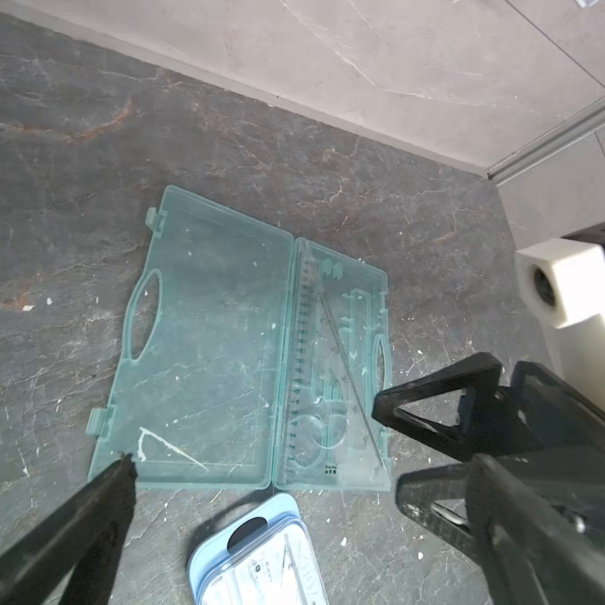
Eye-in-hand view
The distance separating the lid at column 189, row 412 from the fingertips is 23.7 cm.
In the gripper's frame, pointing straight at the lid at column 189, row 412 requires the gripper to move down.
